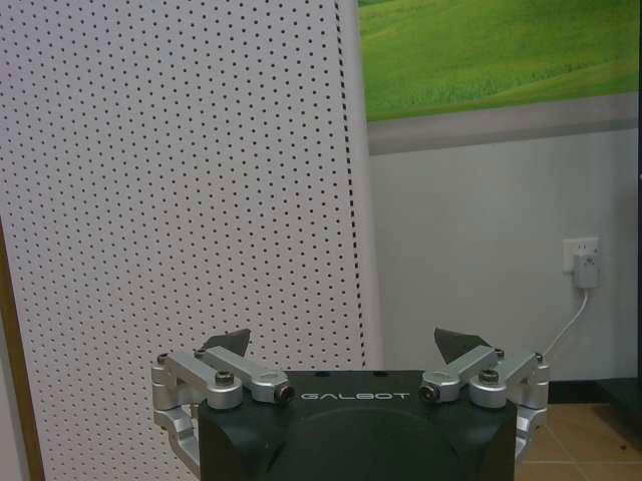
lens-to-pixel (403, 117) distance - 98.0 cm
pixel (279, 259) range from camera - 52.8 cm
pixel (566, 90) → pixel (29, 250) length - 113.6 cm
nearer item, pixel (137, 379) vs pixel (566, 90) - pixel (137, 379)
est. distance pixel (137, 379) to pixel (332, 200) - 38.6 cm
pixel (29, 250)/pixel (322, 66) farther from lens - pixel (29, 250)
pixel (332, 200) depth estimate - 51.1 cm
